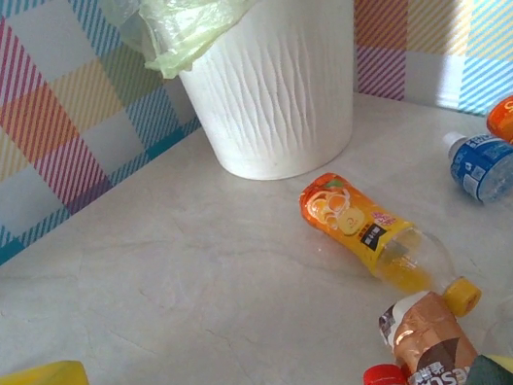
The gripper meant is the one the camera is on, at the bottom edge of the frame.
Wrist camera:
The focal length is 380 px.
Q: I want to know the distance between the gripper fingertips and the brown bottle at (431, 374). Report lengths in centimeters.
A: 21.1 centimeters, roughly.
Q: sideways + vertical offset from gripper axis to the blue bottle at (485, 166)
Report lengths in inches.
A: In the gripper's frame, pointing the fingers straight at the blue bottle at (485, 166) calls for a shift of 8.6 inches to the right and 1.5 inches down.
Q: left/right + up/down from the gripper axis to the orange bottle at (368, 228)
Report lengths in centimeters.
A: Shift 9.0 centimeters to the right and 8.4 centimeters down.
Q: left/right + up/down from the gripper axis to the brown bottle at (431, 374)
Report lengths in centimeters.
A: The sideways and vertical offset from the gripper's axis to the brown bottle at (431, 374) is 10.9 centimeters to the right and 13.0 centimeters down.
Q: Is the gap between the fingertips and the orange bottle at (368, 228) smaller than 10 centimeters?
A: no
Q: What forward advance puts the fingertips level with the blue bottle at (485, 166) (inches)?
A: Approx. 12.5 inches.
